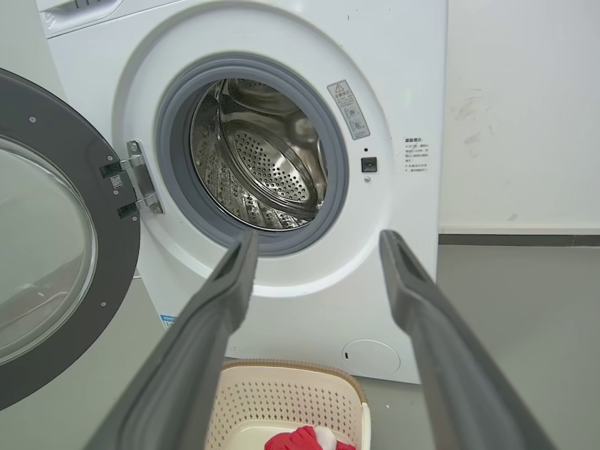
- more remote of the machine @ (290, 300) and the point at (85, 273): The machine @ (290, 300).
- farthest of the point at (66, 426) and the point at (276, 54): The point at (66, 426).
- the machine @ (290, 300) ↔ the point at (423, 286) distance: 532 millimetres.
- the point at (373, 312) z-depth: 554 millimetres.
